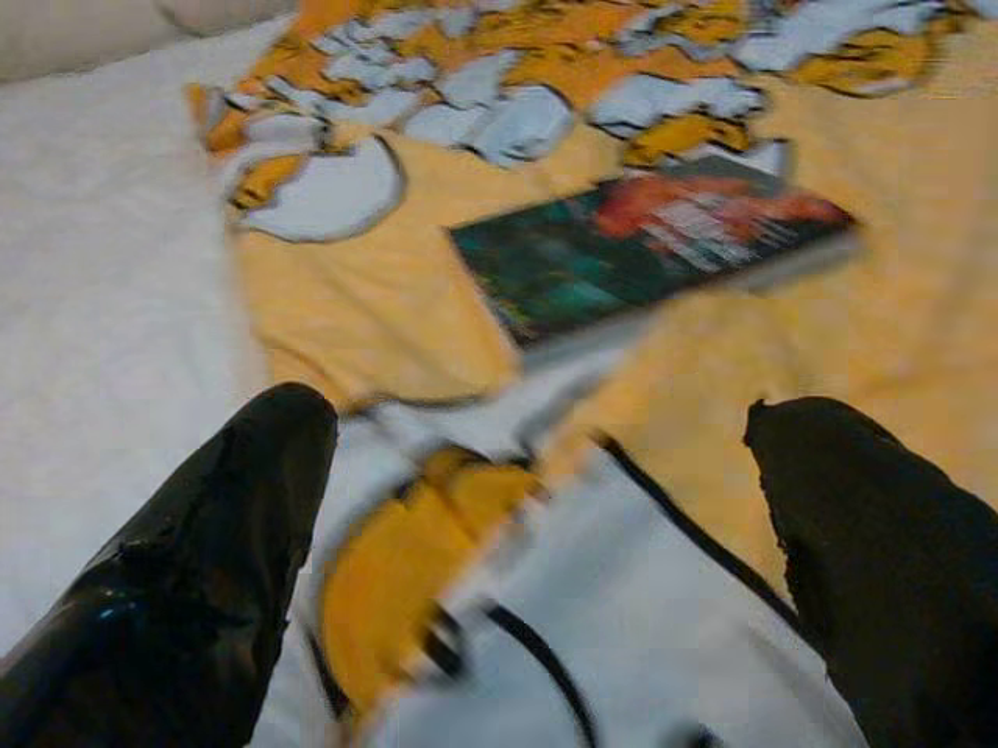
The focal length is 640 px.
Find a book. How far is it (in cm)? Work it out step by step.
Pixel: (569, 271)
Edges: (485, 299), (819, 197)
Apparent size = √((819 − 485)² + (299 − 197)²) = 349 px
True size ≈ 18.8 cm
Depth = focal length × true size ÷ apparent size = 640 × 18.8 ÷ 349 = 34.5 cm
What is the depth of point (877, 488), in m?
0.07
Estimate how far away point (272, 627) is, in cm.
7.5
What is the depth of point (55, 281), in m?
0.52
